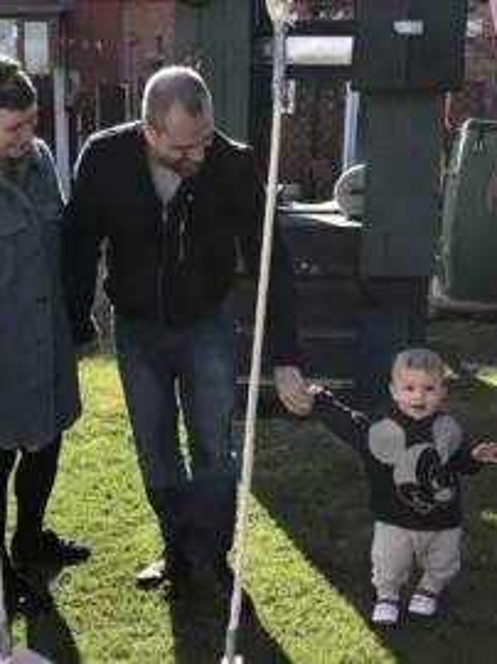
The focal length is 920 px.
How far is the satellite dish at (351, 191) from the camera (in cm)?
500.8
